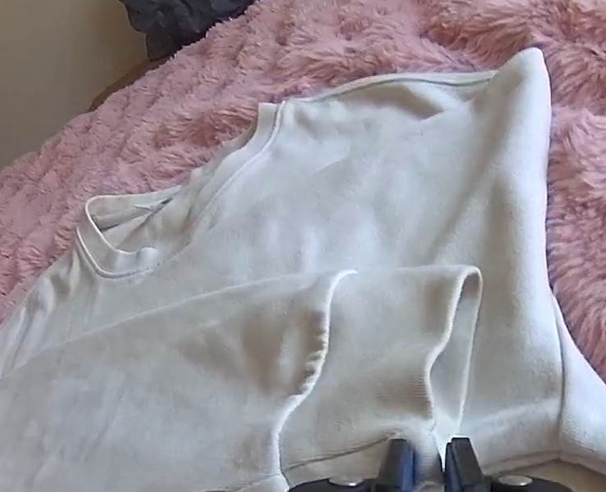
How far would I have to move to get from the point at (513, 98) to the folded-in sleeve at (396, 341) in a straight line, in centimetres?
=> Around 14.2 centimetres.
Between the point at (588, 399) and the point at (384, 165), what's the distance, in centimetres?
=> Around 17.5 centimetres.
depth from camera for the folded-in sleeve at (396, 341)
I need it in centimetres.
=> Around 20.8 centimetres.
